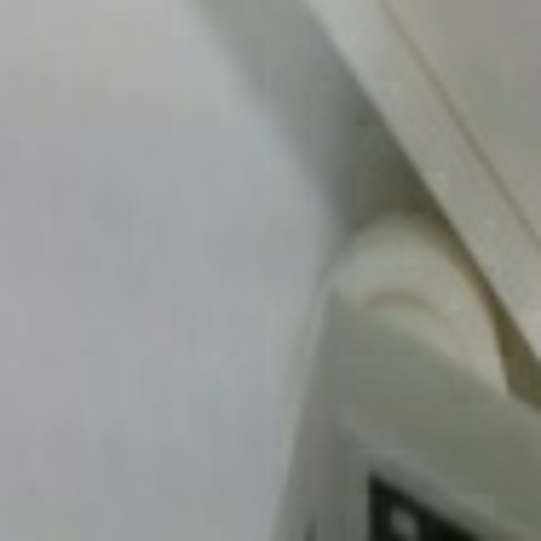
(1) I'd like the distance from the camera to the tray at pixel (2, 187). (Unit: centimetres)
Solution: Depth: 16.4 cm.
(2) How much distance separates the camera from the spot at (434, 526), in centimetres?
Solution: Approximately 8.9 cm.
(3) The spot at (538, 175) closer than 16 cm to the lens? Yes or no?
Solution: Yes.
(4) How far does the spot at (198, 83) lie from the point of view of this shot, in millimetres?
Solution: About 157 mm from the camera.
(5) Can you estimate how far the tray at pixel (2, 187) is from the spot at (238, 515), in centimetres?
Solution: About 5.2 cm, straight-line.
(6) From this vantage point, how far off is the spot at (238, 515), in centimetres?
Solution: About 16.2 cm from the camera.
